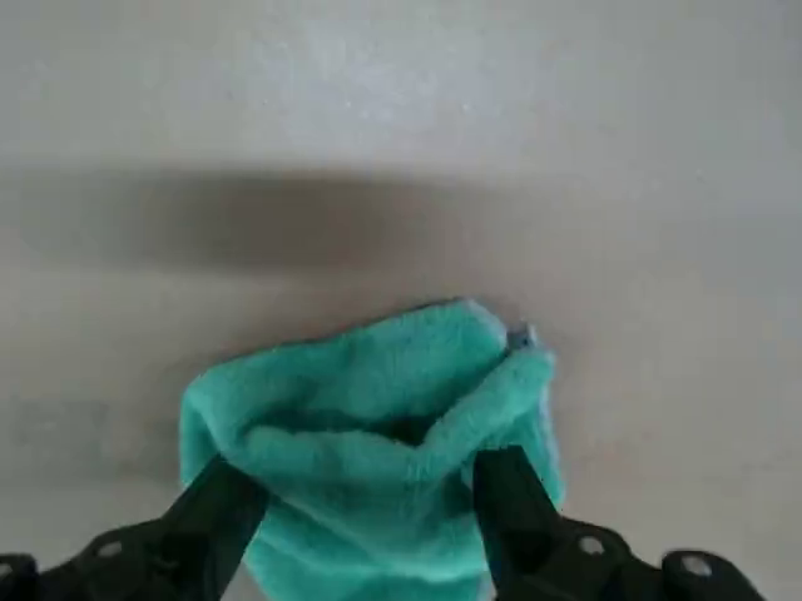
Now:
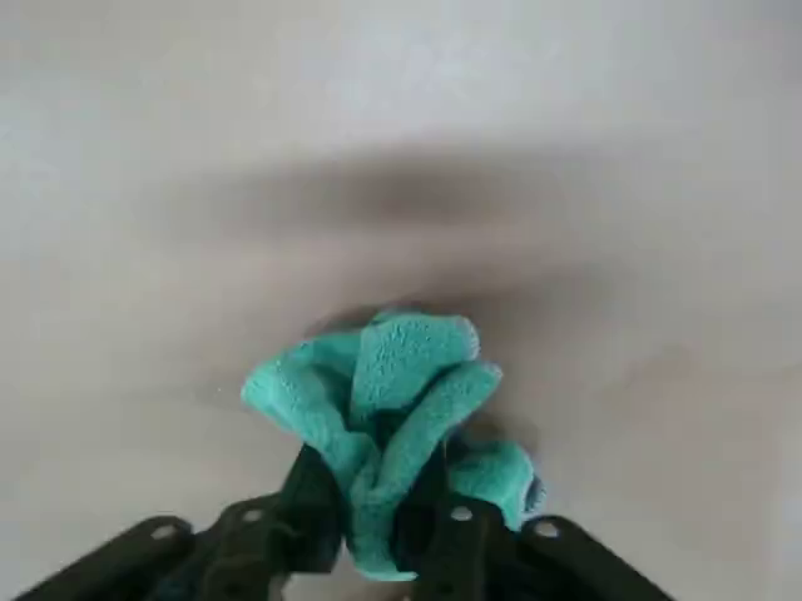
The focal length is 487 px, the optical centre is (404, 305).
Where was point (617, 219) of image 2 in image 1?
[624, 275]
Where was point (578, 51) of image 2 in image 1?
[623, 67]
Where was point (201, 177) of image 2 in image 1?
[84, 109]
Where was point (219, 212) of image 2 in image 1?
[106, 167]
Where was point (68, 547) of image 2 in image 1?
out of view
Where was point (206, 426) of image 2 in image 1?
[23, 476]
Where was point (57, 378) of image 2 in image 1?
out of view
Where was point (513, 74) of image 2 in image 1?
[545, 74]
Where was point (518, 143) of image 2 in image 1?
[533, 160]
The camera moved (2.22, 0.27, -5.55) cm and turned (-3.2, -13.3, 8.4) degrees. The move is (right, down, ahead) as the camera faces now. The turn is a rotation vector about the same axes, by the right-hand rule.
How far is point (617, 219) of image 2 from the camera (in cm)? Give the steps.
Match in image 1: (624, 275)
Lens distortion: small
Without the rotation = (624, 275) rotated by (3.2, 13.3, -8.4) degrees = (771, 195)
Shift in x = 771 - 617 = 154 px
Pixels from centre = 771 - 404 = 367 px
Depth = (focal length * move right - pixels from centre * move ahead) / shift = (487 * 2.22 - 367 * (-5.55)) / 154 = (1081.14 - (-2036.85)) / 154 = 3117.99 / 154 = 20.2 cm
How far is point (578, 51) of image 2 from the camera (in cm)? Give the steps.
Match in image 1: (623, 67)
Lens distortion: small
Without the rotation = (623, 67) rotated by (3.2, 13.3, -8.4) degrees = (739, -49)
Shift in x = 739 - 578 = 161 px
Pixels from centre = 739 - 404 = 335 px
Depth = (focal length * move right - pixels from centre * move ahead) / shift = (487 * 2.22 - 335 * (-5.55)) / 161 = (1081.14 - (-1859.25)) / 161 = 2940.39 / 161 = 18.3 cm
